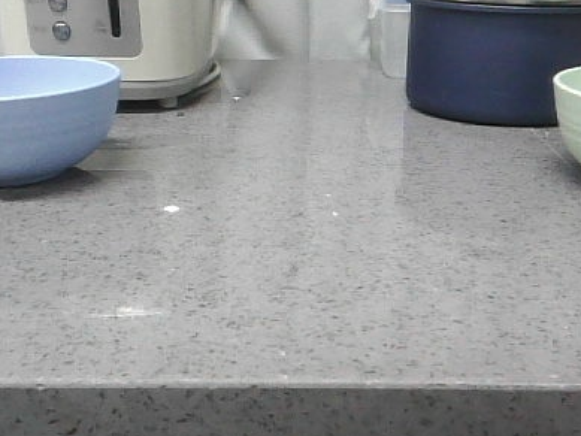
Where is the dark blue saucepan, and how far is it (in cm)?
(474, 64), 53.3 cm
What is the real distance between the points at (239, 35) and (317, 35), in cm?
11.4
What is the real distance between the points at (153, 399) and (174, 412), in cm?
0.9
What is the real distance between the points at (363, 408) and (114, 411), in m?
0.084
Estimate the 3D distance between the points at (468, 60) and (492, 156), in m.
0.072
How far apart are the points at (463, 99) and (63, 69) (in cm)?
28.2
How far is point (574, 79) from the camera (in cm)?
45.3
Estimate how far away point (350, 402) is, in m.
0.245
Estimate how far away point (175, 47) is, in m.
0.571
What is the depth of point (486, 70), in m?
0.532
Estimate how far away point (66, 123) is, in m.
0.391
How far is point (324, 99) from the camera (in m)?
0.841
